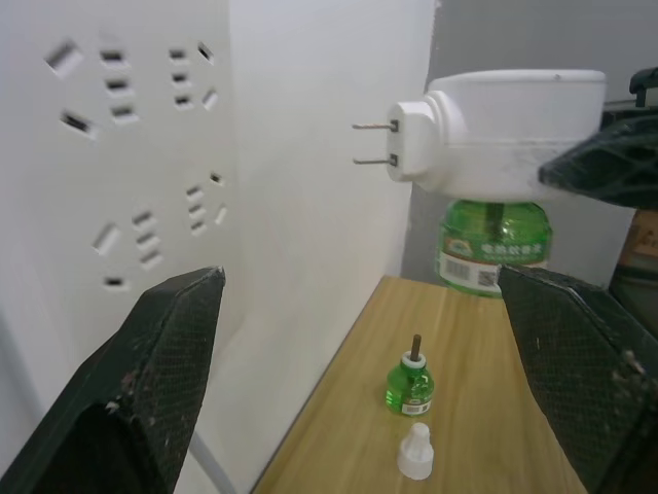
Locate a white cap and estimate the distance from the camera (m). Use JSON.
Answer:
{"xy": [414, 454], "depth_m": 0.300}

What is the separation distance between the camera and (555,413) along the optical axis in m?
0.077

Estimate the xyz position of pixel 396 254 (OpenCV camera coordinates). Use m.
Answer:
(0.109, 0.012, 0.668)

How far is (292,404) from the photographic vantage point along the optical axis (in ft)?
1.151

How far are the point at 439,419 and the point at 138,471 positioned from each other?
1.142 ft

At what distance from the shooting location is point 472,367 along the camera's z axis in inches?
16.87

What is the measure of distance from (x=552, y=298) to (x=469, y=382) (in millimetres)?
367

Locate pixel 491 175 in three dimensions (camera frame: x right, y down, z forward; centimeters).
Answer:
(5.3, -2.3, 13.1)

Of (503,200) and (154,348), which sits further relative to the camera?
(503,200)

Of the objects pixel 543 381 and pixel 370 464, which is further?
pixel 370 464

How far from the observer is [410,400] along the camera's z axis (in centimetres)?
35.5

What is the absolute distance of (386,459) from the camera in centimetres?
32.2

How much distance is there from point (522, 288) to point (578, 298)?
0.060 feet

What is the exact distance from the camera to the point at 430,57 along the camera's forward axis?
0.616 metres

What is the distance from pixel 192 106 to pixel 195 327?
7.9 centimetres

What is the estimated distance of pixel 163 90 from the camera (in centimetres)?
11.5

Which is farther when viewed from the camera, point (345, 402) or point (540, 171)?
point (345, 402)

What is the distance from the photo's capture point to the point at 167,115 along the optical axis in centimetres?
11.8

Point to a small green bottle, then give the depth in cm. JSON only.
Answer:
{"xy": [409, 384], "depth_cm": 35.6}
